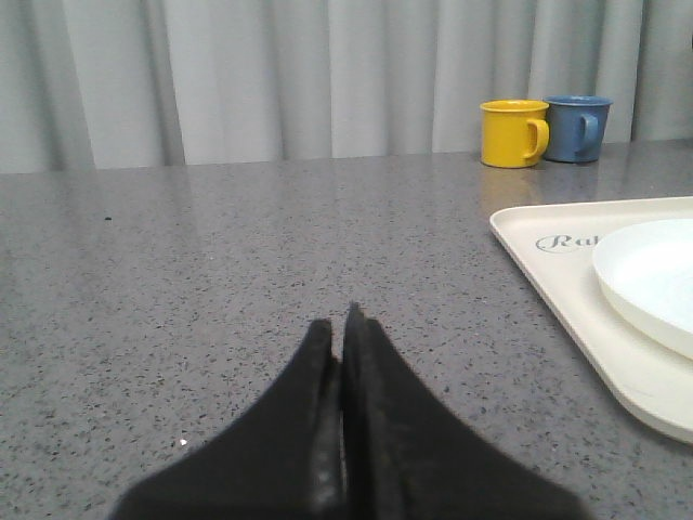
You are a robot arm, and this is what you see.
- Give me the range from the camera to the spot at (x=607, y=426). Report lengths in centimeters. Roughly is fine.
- It's about 22 centimeters away.
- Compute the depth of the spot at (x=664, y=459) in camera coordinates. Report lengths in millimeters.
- 205 millimeters, roughly.
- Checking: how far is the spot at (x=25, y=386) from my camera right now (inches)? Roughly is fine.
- Maybe 11 inches.
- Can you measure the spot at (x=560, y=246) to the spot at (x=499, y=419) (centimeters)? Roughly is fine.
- Around 20 centimeters, point to point.
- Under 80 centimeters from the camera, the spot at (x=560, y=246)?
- yes
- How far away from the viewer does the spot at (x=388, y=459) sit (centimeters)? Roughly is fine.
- 7 centimeters, roughly.
